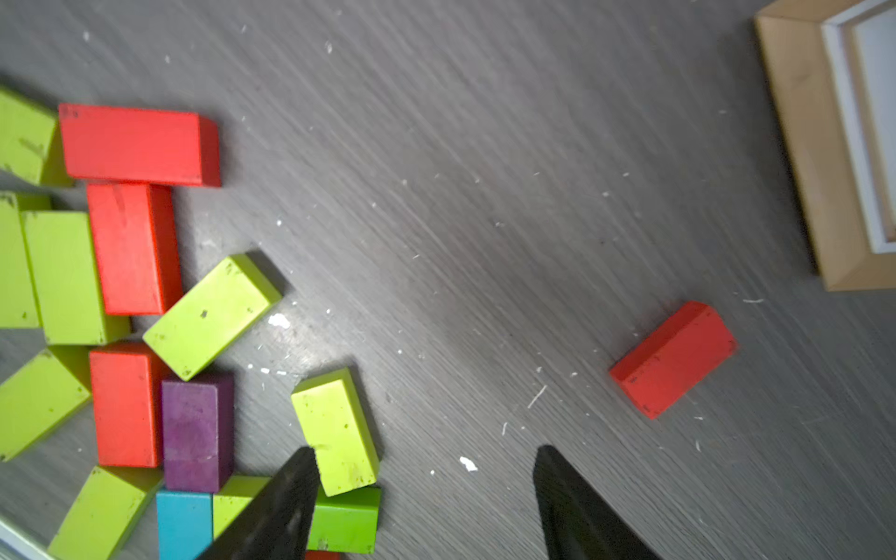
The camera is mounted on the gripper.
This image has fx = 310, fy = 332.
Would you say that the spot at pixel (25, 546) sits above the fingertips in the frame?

No.

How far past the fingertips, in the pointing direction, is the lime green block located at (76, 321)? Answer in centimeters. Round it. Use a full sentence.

For the fingertips to be even with the lime green block located at (76, 321), the arm must advance 7 cm.

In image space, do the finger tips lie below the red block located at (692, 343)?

Yes.

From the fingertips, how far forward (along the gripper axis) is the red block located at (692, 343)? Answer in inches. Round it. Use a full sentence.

Only counting the approach direction, the red block located at (692, 343) is forward of the fingertip plane by 3 in.

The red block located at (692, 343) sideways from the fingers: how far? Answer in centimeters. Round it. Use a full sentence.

The lateral move that lines the hand up with the red block located at (692, 343) is 14 cm to the right.

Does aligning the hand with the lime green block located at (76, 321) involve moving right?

no

